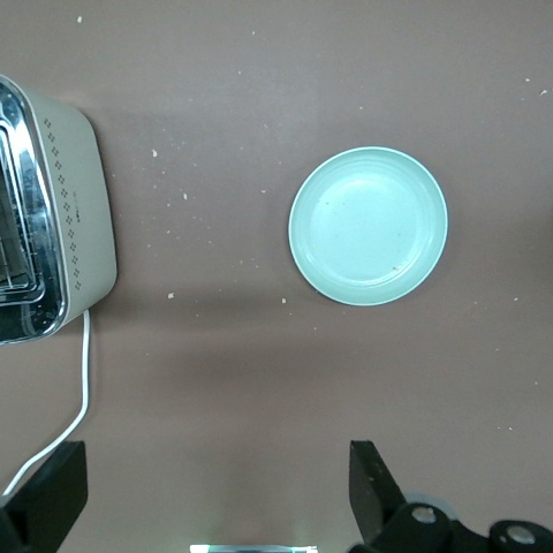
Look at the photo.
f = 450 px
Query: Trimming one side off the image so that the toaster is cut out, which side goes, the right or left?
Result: Left
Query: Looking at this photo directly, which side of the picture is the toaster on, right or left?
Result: Left
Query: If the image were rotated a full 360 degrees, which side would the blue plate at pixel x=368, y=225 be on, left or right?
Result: Right
